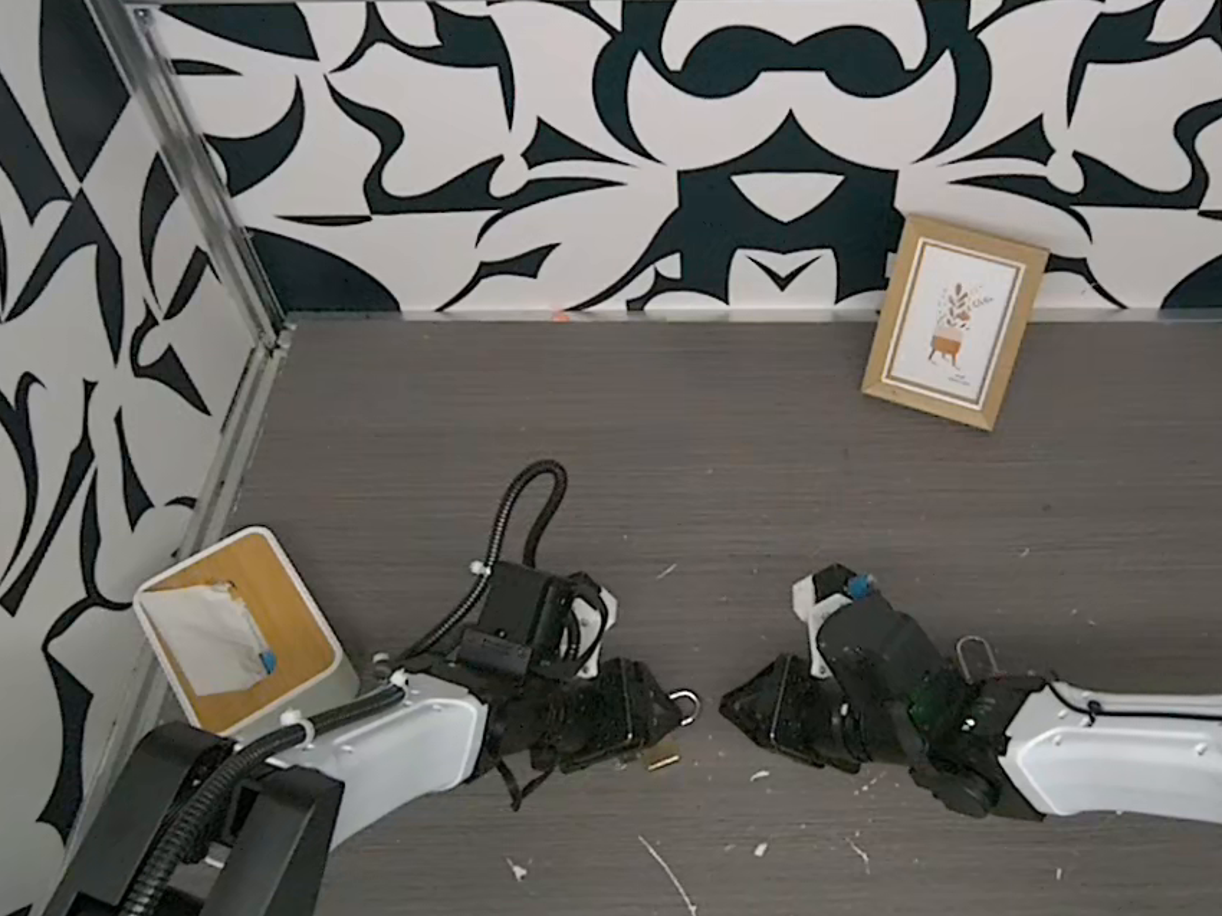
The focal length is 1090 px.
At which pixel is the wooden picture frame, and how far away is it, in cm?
(949, 307), 111.8 cm
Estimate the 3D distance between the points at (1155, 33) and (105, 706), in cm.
113.9
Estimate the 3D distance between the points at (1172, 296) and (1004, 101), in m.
0.356
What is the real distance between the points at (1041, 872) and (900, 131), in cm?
70.1
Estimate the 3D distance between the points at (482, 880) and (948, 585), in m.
0.476
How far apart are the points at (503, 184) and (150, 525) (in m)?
0.484
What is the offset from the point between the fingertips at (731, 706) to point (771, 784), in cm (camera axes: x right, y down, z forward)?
3.3, 7.0, 2.4
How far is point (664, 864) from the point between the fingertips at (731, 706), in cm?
13.3
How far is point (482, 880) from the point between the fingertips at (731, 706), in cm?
23.6
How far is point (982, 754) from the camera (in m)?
0.645
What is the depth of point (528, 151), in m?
1.119
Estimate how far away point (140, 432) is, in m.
1.024
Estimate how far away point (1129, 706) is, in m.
0.590
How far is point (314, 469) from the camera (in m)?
1.164
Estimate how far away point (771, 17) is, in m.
1.009
